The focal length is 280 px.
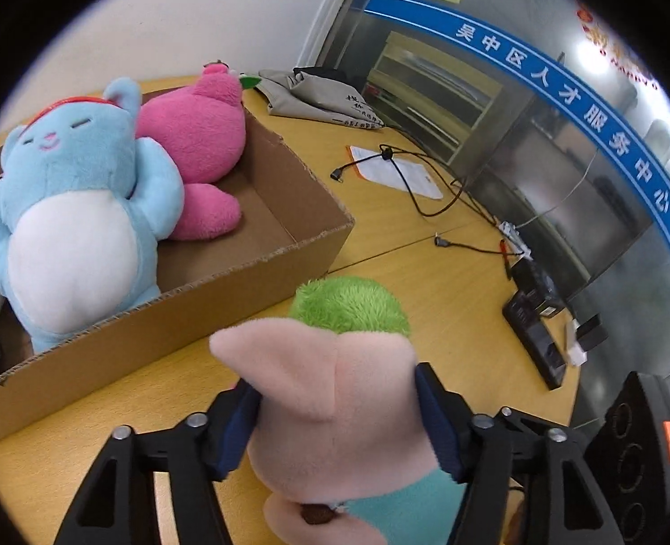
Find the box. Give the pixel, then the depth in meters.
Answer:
[293,273], 0.214 meters

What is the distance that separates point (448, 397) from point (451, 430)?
0.018 metres

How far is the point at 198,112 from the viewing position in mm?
211

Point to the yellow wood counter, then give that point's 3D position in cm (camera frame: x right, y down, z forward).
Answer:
(450,304), at (14.7, 4.0, 33.2)

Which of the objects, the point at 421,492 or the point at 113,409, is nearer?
the point at 113,409

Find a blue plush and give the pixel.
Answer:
(74,206)

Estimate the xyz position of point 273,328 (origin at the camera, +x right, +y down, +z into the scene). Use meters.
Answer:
(-0.020, 0.018, 0.086)

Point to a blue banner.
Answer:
(575, 107)

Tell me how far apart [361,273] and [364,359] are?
210mm

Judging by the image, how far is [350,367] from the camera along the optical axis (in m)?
0.096

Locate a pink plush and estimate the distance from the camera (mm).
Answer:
[194,134], 214 mm

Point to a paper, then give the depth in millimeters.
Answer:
(414, 179), 521 millimeters

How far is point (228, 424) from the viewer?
0.072 metres

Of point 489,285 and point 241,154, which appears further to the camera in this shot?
point 489,285

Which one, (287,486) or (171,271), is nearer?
(287,486)

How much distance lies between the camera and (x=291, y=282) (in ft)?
0.735

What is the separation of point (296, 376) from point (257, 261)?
9.7cm

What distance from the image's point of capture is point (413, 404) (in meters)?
0.097

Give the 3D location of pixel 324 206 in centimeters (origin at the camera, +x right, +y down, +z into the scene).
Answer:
(-0.9, -5.8, 23.8)

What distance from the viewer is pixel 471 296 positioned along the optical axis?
0.361 m

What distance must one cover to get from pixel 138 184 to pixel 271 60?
87.2 cm

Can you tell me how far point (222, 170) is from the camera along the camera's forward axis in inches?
10.33

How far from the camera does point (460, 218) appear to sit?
505mm
